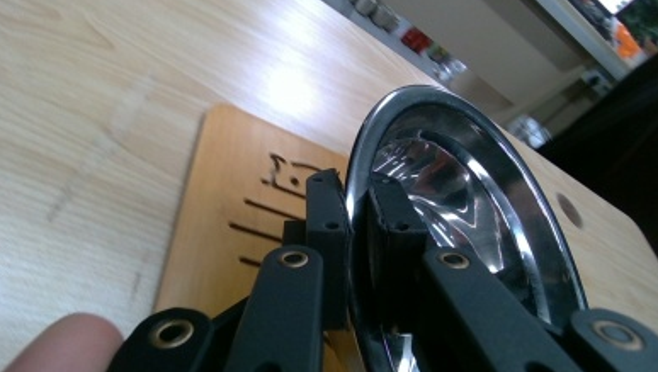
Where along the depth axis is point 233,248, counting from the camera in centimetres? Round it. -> About 16 centimetres.
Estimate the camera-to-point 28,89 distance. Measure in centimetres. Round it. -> Roughly 15 centimetres.
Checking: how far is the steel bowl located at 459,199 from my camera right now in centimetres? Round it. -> The camera is 20 centimetres from the steel bowl located at 459,199.
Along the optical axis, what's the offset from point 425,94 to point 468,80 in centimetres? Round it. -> by 195 centimetres
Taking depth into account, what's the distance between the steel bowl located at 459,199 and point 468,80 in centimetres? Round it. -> Somewhere around 215 centimetres.
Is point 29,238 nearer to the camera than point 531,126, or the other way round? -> Closer: point 29,238
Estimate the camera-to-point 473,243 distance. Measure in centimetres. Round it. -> That's 19 centimetres.
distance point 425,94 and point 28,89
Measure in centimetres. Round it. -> I get 17 centimetres.
